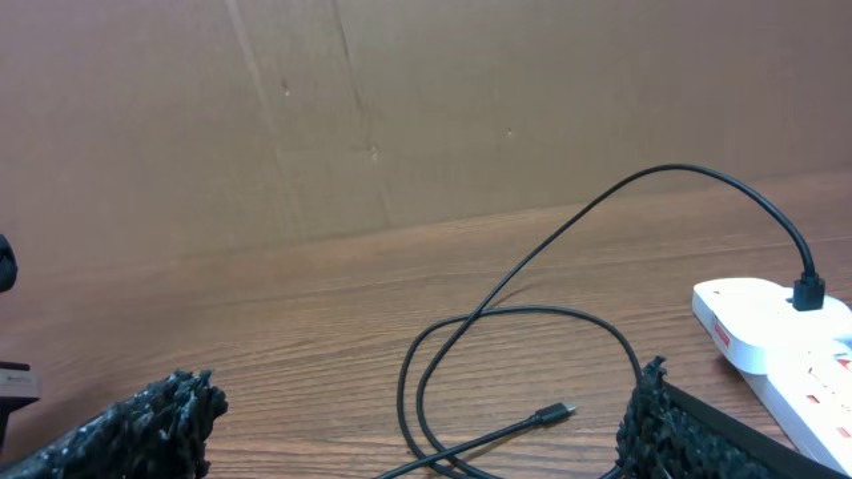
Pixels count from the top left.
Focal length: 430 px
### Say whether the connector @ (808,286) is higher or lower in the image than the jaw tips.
higher

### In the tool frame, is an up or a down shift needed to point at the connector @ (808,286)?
down

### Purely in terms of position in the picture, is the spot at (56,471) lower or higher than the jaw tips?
lower

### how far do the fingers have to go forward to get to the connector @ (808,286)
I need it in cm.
roughly 15.1 centimetres

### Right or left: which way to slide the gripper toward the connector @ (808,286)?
right

